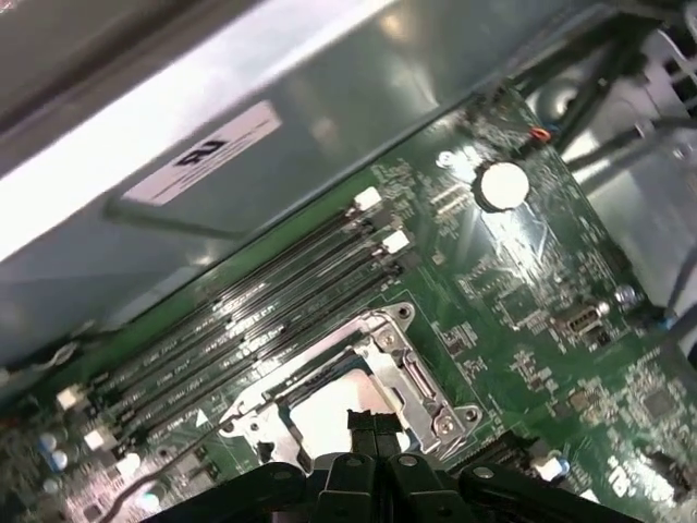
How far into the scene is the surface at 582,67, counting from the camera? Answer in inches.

Its depth is about 8.1in.

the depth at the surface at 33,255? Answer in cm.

Looks like 7.6cm.

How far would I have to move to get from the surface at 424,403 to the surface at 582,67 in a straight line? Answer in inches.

It's about 6.9in.

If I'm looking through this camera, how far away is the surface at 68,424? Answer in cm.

Looks like 19.5cm.

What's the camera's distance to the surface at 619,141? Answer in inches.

Roughly 8.1in from the viewpoint.

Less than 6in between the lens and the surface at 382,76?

Yes.

